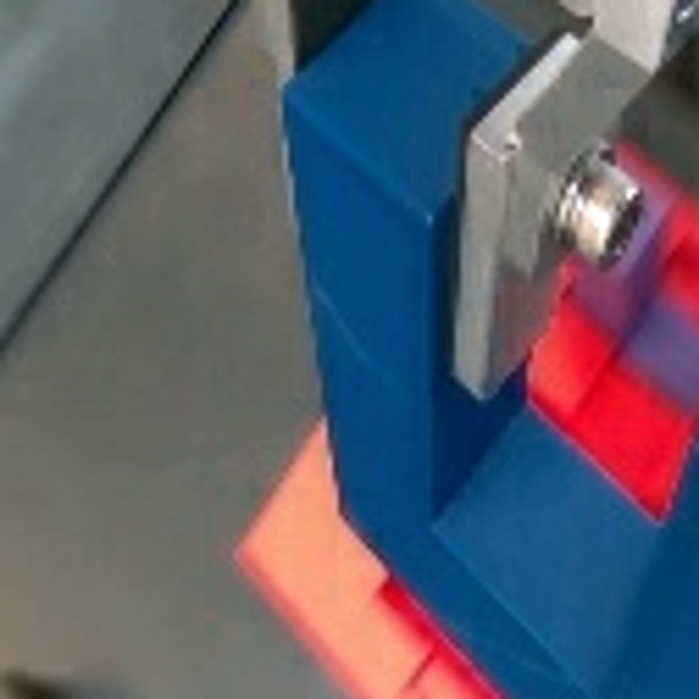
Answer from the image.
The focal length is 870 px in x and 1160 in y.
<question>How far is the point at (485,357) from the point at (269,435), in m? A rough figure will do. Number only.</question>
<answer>0.37</answer>
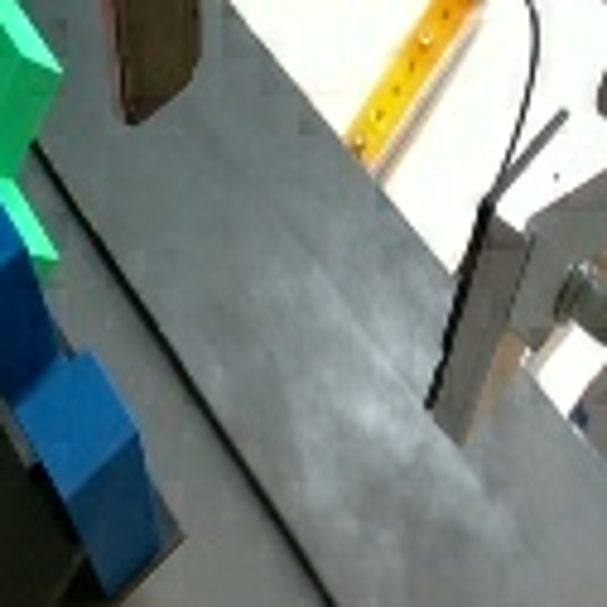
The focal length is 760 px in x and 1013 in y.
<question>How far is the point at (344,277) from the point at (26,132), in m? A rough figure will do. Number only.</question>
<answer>0.25</answer>
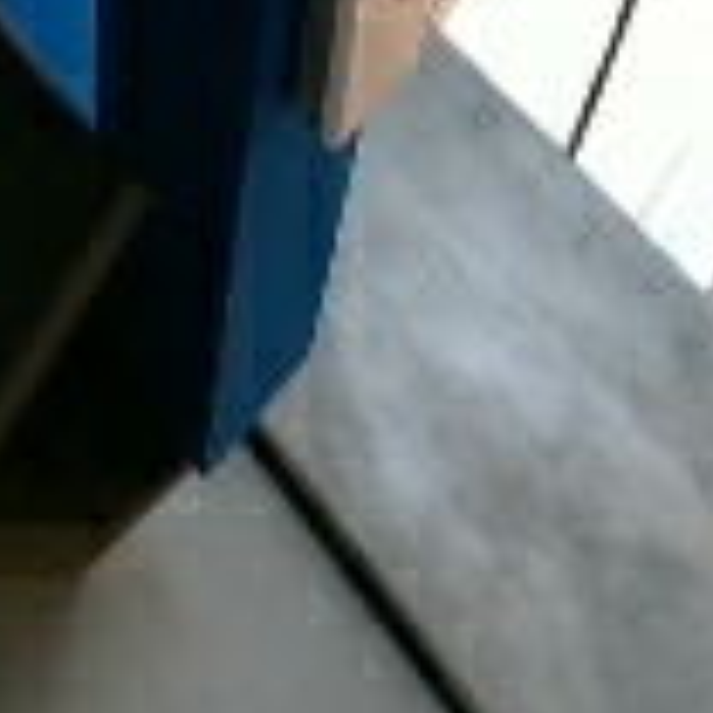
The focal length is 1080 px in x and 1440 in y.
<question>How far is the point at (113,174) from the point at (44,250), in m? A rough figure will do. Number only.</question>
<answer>0.01</answer>
